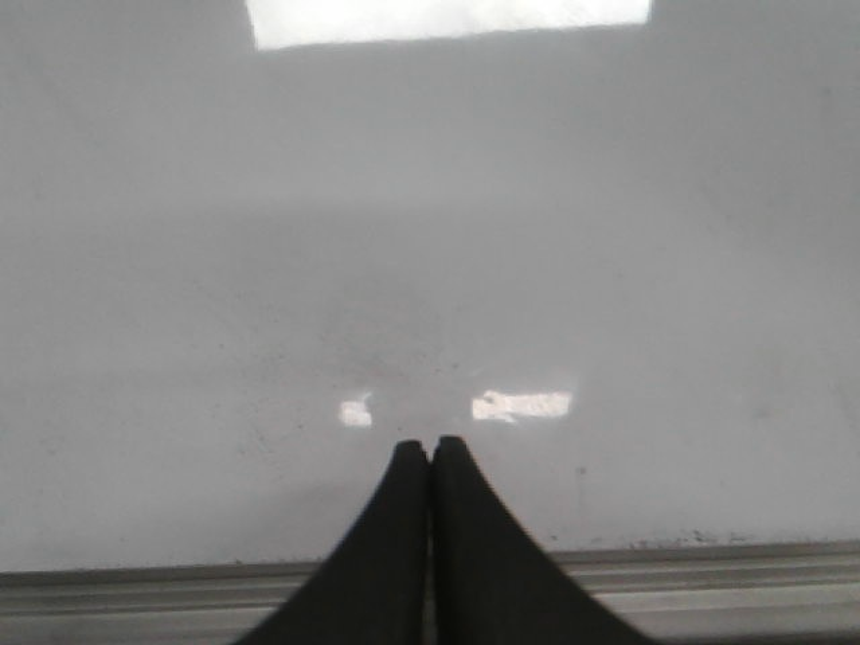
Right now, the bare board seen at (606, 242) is 2.7 in from the gripper tips.
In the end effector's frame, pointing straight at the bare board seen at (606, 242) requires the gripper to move up.
